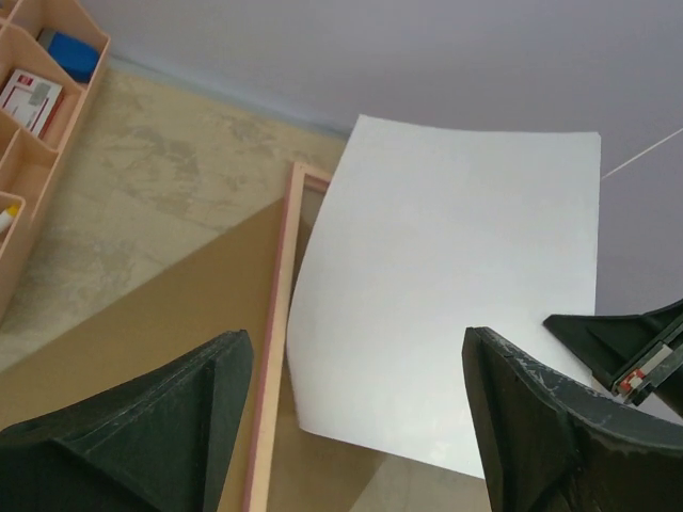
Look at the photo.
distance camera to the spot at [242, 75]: 600 mm
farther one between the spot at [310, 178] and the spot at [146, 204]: the spot at [310, 178]
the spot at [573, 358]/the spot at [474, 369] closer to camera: the spot at [474, 369]
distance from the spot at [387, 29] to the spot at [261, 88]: 183 mm
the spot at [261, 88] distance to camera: 619 mm
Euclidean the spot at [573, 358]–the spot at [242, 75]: 508 mm
